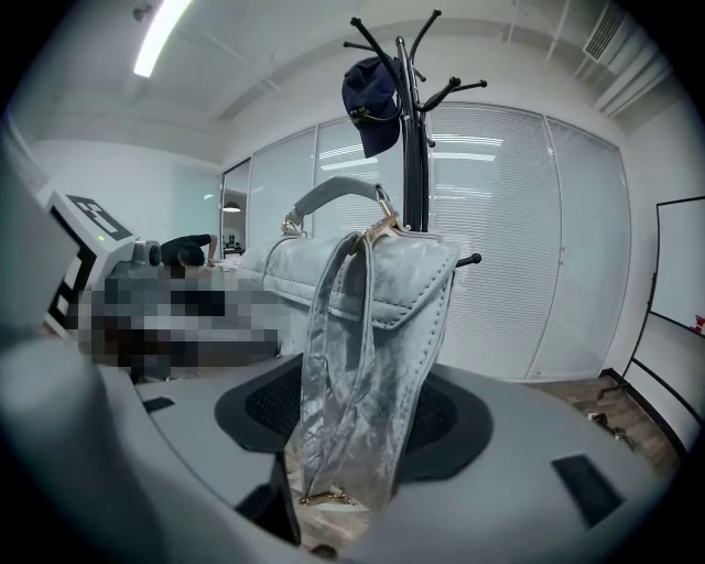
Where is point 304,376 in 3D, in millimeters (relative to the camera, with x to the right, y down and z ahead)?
(-28, 56, 87)

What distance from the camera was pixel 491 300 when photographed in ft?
3.48

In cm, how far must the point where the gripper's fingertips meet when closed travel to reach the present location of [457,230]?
133.4

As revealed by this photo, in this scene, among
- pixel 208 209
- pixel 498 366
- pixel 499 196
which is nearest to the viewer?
pixel 499 196

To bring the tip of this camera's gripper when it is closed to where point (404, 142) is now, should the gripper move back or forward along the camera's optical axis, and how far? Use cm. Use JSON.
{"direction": "forward", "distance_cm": 17.7}

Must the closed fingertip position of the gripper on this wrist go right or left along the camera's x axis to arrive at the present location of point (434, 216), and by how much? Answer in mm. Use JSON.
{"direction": "right", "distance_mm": 622}

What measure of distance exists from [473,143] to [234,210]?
3112 mm

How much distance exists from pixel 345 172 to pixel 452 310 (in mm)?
1476

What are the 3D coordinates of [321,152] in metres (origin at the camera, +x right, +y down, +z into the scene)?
(-0.319, -1.244, 1.396)

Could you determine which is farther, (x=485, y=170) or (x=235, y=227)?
(x=235, y=227)

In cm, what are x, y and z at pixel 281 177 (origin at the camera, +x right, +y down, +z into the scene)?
(-81.6, -114.6, 163.5)

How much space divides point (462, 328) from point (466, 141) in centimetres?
149.9

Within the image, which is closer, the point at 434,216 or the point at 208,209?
the point at 434,216

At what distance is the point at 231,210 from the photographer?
224.2 centimetres

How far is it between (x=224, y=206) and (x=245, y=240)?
3.159 ft

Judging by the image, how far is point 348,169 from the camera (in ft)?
4.33

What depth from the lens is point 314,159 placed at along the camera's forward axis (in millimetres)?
1430

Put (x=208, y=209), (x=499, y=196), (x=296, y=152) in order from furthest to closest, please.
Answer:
(x=208, y=209) → (x=296, y=152) → (x=499, y=196)

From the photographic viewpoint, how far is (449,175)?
41.20 inches

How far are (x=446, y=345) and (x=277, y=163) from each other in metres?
2.60

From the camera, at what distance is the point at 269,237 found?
180.5 centimetres

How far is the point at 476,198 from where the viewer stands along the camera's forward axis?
3.281ft

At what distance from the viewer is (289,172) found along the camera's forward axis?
157.9 centimetres

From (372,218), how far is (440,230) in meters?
0.53

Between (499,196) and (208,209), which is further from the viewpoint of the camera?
(208,209)

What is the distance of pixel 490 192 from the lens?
94.3 cm

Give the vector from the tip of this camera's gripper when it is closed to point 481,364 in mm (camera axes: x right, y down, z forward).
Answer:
(1107, 677, 1024)
